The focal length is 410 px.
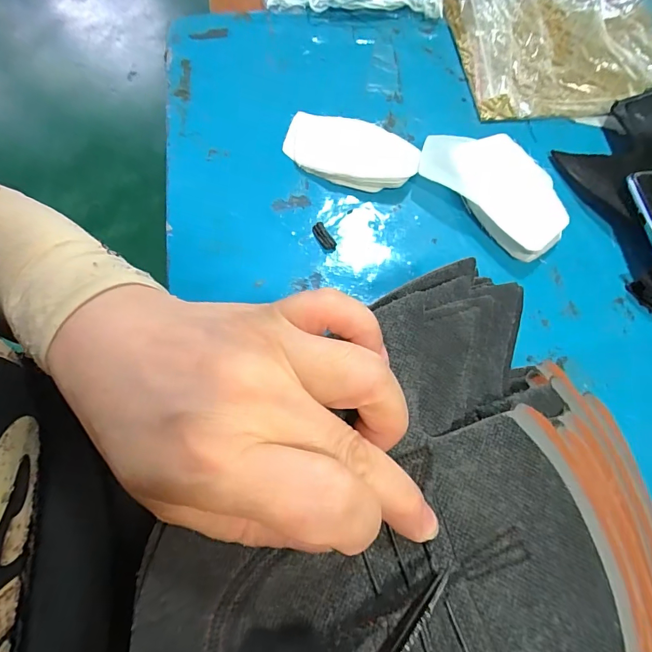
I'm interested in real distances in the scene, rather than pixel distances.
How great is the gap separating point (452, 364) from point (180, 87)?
1.031 feet

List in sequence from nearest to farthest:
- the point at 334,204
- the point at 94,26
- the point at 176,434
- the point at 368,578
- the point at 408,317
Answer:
1. the point at 176,434
2. the point at 368,578
3. the point at 408,317
4. the point at 334,204
5. the point at 94,26

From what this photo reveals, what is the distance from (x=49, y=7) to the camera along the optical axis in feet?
5.16

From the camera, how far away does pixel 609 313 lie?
0.920 ft

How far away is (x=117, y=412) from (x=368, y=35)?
39.3cm

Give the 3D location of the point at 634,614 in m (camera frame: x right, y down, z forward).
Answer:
(0.112, 0.104, 0.157)

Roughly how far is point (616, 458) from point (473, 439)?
0.245 feet

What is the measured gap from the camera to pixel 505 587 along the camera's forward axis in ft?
0.50

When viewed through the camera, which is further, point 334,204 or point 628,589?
point 334,204

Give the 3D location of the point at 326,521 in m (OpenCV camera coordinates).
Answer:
(0.000, 0.051, 0.111)

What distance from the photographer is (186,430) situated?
0.12m

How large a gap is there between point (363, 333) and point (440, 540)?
0.08m

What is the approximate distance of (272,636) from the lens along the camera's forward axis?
14.9cm

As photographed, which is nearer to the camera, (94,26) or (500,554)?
(500,554)

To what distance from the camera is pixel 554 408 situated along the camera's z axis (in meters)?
0.18

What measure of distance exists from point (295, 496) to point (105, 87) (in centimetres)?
186.6

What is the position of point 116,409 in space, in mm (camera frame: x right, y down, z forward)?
(-69, 27, 137)

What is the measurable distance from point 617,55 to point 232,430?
0.44 metres

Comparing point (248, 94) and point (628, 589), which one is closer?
point (628, 589)

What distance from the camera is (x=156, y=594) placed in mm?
158

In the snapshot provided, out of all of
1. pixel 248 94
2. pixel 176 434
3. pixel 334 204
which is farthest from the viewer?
pixel 248 94

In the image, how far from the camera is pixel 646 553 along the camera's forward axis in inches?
6.84

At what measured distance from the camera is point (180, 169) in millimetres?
302
